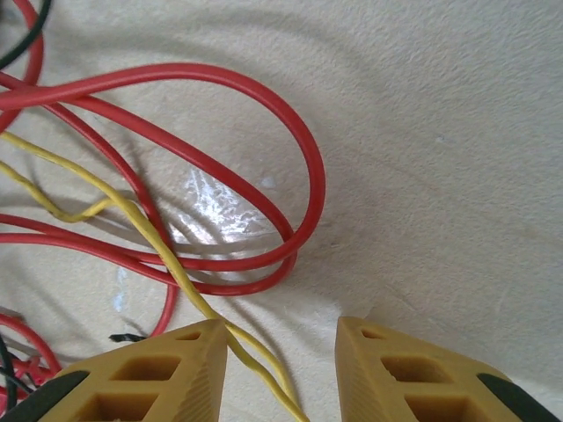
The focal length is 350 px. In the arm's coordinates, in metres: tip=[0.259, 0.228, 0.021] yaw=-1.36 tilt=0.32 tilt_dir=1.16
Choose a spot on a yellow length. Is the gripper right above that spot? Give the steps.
Yellow length: at (284, 395)
Where the gripper would land: (291, 312)
Error right in the picture ≈ -0.002 m
Error up in the picture ≈ -0.029 m
Picture right, in the arm's axes = (cos(yaw), sin(yaw)) = (cos(-1.36), sin(-1.36)) = (0.209, -0.978)
Picture up, in the arm's axes = (-sin(yaw), cos(yaw)) = (0.978, 0.209)
Move = error right × picture right + error up × picture up = -0.002 × (0.209, -0.978) + (-0.029) × (0.978, 0.209) = (-0.029, -0.004) m
Target = tip + move = (0.259, 0.228) + (-0.029, -0.004) = (0.230, 0.224) m
Distance to move = √((-0.029)² + (-0.004)²) = 0.029 m
Lined up (within 0.02 m)? 0.029 ≥ 0.02, so no
